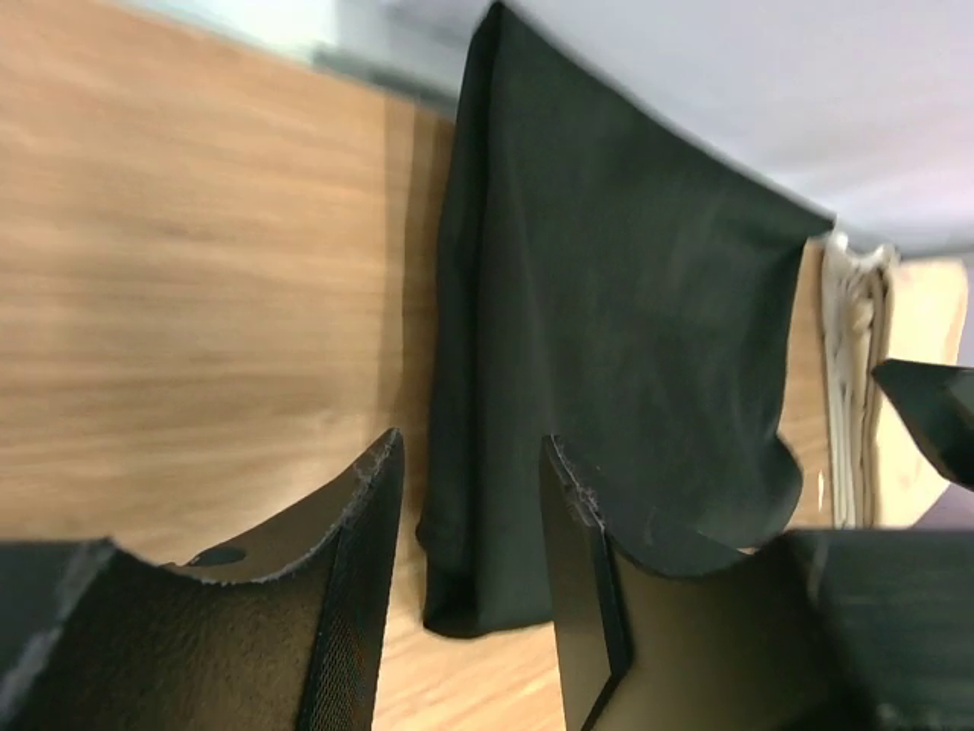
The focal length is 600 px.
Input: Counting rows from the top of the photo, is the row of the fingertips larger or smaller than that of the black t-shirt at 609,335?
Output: larger
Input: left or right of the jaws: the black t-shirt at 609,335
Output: right
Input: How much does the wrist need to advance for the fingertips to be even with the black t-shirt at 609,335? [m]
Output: ~0.08 metres
